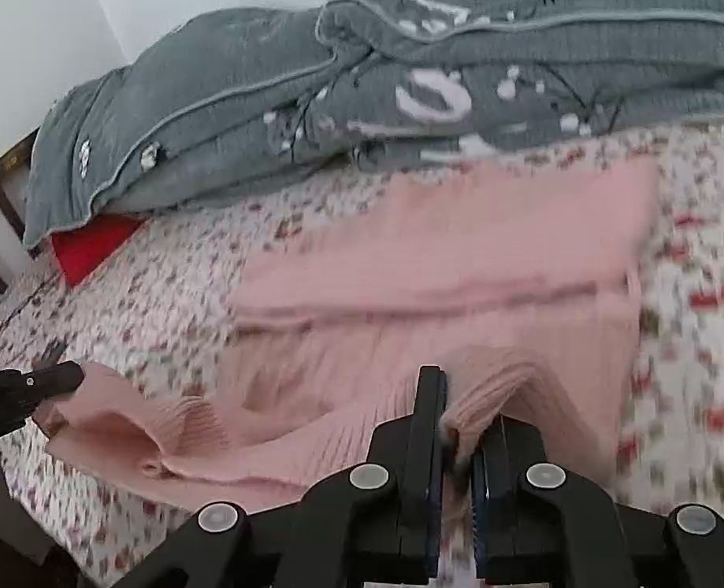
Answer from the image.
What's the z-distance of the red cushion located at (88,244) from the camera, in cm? 97.6 centimetres
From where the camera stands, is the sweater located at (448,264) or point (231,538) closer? point (231,538)
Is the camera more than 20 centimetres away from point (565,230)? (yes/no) yes
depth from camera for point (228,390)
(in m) 0.416 metres
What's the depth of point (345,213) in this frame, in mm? 607 millimetres
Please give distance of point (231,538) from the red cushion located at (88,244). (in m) 1.098 metres
